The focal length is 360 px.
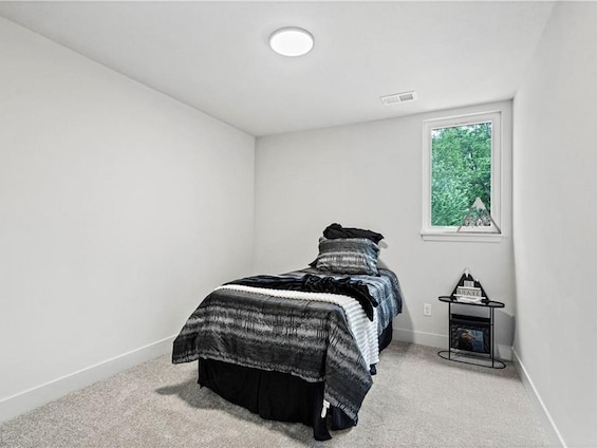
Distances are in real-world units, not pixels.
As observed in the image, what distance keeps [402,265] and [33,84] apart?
11.4ft

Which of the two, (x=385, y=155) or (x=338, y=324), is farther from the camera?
(x=385, y=155)

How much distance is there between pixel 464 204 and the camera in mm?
3688

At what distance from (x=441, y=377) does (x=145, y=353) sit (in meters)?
2.44

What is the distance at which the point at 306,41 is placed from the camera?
7.63ft

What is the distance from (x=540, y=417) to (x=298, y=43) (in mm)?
2741

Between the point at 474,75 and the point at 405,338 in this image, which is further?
the point at 405,338

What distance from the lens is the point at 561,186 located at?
183 centimetres

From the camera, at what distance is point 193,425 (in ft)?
6.73

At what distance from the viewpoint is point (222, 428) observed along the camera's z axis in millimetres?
2031

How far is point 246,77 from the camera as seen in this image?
291 cm

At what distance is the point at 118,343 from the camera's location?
2.83 metres

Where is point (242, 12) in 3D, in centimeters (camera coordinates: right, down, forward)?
(-32, -121, 205)

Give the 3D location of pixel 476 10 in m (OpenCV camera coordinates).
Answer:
(1.00, -1.20, 2.05)

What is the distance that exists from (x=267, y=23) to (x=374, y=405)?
8.18ft

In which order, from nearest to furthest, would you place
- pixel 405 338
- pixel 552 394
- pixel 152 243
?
pixel 552 394
pixel 152 243
pixel 405 338

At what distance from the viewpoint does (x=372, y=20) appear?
2.13 m

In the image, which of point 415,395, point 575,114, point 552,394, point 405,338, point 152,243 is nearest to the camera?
point 575,114

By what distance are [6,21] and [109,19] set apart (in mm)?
621

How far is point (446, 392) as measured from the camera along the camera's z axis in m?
2.57

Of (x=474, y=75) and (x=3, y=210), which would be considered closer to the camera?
(x=3, y=210)

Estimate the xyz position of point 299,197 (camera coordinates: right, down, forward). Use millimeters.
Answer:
(10, -330, 4401)

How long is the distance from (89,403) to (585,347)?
2.75m
